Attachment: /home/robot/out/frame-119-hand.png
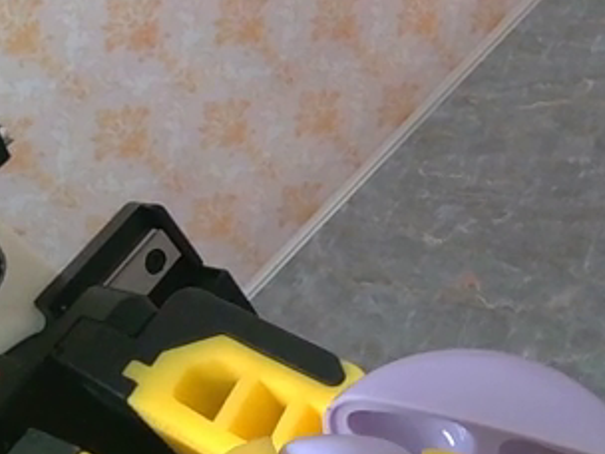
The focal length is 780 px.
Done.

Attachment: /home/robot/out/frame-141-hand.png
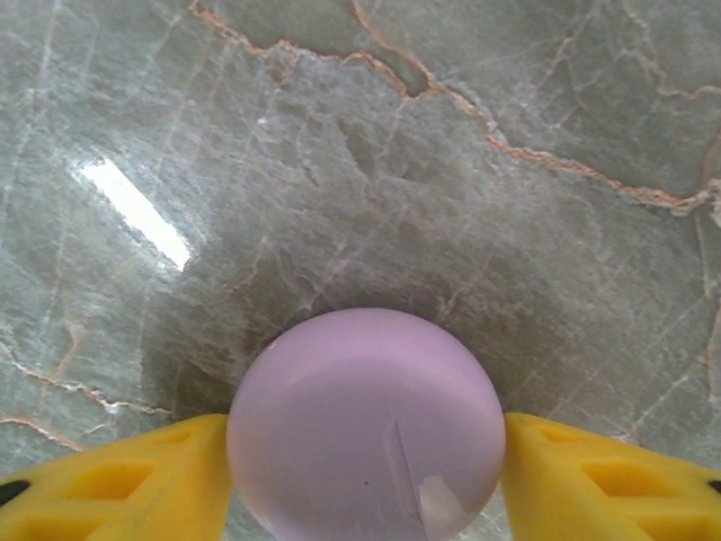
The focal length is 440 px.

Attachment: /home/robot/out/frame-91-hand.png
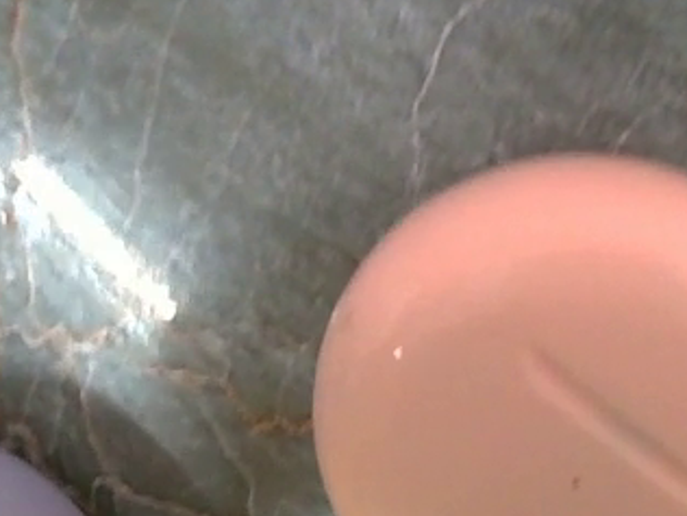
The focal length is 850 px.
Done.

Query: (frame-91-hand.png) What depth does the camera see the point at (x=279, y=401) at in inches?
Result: Estimated at 3.8 inches.
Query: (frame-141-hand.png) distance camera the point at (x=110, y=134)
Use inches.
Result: Approximately 2.9 inches.
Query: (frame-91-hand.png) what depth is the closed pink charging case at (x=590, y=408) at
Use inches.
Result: I'd estimate 2.6 inches.
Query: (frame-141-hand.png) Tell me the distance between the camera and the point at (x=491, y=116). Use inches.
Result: Maybe 2.9 inches.
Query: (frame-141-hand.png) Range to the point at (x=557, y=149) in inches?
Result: Around 3.0 inches.
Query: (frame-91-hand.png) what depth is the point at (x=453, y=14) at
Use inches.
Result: The point at (x=453, y=14) sits about 3.2 inches away.
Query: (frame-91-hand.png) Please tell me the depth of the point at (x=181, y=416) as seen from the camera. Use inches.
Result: Approximately 4.0 inches.
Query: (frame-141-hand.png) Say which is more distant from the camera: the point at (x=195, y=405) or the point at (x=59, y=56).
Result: I'd go with the point at (x=195, y=405).
